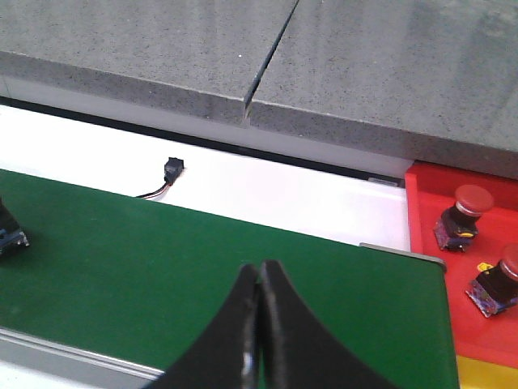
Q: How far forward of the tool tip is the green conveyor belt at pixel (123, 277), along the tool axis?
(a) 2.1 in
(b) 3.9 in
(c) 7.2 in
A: c
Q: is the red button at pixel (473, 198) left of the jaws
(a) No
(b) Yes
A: a
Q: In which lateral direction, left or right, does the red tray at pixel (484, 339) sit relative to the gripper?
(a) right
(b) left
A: a
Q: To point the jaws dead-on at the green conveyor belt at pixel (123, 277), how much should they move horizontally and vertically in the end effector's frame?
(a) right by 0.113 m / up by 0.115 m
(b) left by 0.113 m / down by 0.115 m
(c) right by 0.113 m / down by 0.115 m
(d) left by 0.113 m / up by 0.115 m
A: b
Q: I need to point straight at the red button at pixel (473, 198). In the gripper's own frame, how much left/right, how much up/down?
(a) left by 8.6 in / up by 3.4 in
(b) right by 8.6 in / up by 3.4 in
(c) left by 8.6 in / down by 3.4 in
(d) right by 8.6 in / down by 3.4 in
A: d
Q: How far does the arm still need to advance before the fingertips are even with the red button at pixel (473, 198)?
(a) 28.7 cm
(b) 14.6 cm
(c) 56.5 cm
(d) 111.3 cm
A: a
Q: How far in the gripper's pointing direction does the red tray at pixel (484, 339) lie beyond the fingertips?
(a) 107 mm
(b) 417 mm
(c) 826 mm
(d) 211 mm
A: d
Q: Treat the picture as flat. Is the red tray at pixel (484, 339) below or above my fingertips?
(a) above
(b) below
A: b
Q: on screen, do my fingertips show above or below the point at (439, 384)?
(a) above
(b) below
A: a
